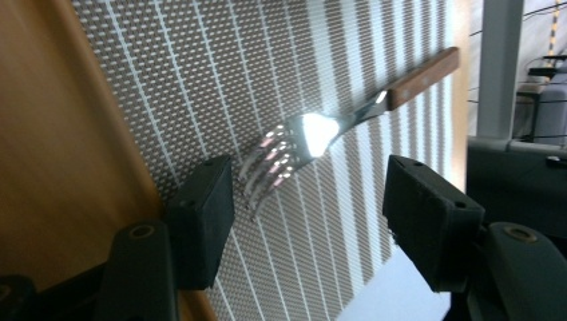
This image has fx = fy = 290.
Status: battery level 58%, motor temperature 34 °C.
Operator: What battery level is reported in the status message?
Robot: 58%
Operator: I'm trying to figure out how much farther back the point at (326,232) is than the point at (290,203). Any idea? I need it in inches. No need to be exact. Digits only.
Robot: 1
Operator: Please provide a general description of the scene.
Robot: A metal fork with a brown handle lies on a grey woven mat with pale stripes. The dark fingers of a gripper are visible at the lower edge of the view, on either side of the fork's head. A brown wooden surface is visible on the left, and part of the room appears in the background at the upper right.
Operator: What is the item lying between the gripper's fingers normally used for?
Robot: It is normally used for picking up and eating food.
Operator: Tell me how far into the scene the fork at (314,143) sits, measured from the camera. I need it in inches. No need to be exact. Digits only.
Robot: 5
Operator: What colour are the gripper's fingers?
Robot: Black
